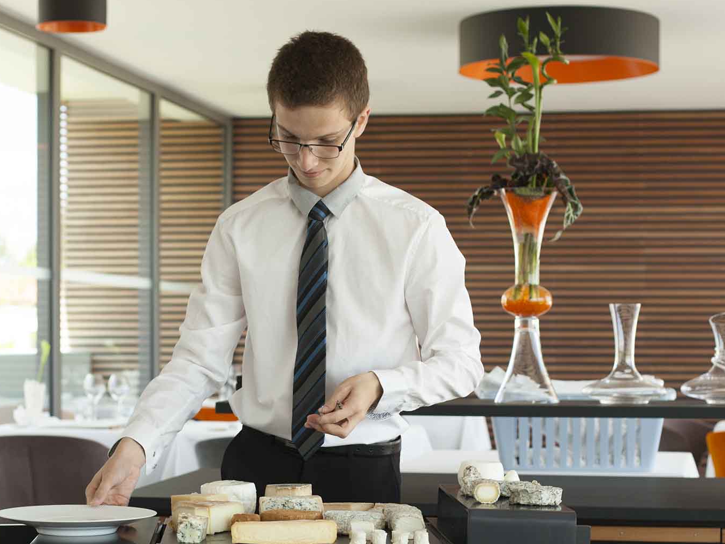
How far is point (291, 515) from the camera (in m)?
1.520
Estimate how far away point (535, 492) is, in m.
1.563
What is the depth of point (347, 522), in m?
1.594
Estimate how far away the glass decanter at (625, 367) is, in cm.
273.4
